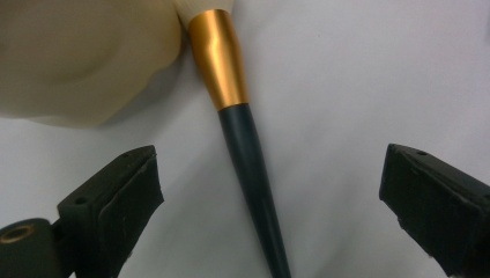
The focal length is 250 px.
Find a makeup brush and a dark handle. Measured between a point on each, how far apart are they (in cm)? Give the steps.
Makeup brush: at (205, 15), depth ~ 12.0 cm
Dark handle: at (235, 115), depth ~ 12.3 cm
Difference across the image ~ 5.0 cm
Depth difference = 12.3 - 12.0 = 0.3 cm
Distance = sqrt(difference across the image**2 + depth difference**2) = sqrt(5.0**2 + 0.3**2) = 5.0 cm
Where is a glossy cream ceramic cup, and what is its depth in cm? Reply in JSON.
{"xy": [86, 49], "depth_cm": 8.5}
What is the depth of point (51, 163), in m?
0.136
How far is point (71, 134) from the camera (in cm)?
13.8
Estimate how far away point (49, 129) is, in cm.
13.8
